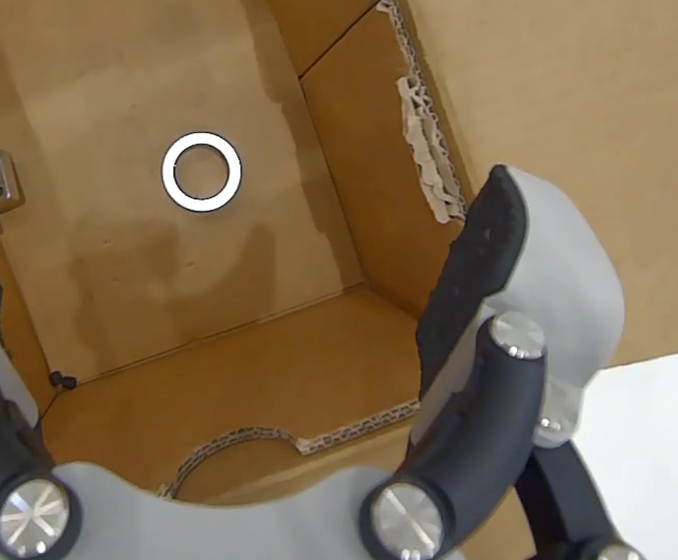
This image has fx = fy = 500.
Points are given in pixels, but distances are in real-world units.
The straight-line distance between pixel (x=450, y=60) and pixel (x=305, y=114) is seventeen centimetres.
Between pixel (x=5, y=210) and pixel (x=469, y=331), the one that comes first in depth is pixel (x=469, y=331).
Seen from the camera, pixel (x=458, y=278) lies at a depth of ten centimetres.
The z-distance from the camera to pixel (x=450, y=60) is seventeen centimetres.
